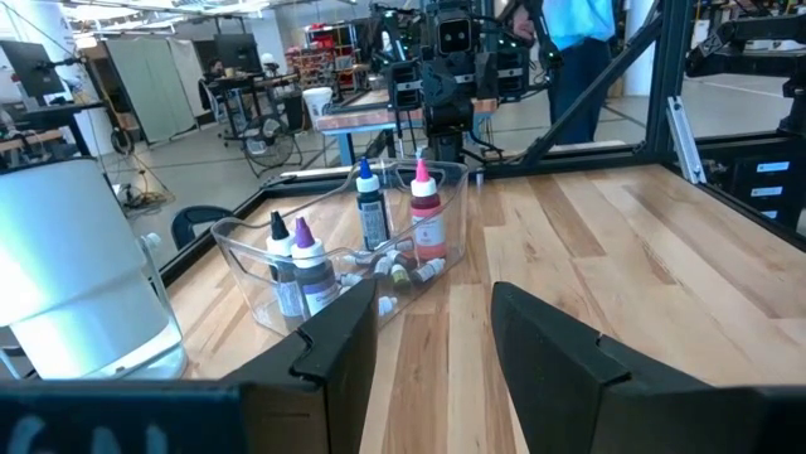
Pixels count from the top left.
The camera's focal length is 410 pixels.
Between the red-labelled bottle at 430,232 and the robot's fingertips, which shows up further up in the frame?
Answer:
the red-labelled bottle at 430,232
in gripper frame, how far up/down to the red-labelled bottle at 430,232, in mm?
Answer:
99 mm down
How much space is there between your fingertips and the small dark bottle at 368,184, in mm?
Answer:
405 mm
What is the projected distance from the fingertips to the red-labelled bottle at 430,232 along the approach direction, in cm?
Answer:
32 cm
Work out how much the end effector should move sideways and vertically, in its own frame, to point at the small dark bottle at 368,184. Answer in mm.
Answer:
58 mm left, then 64 mm down
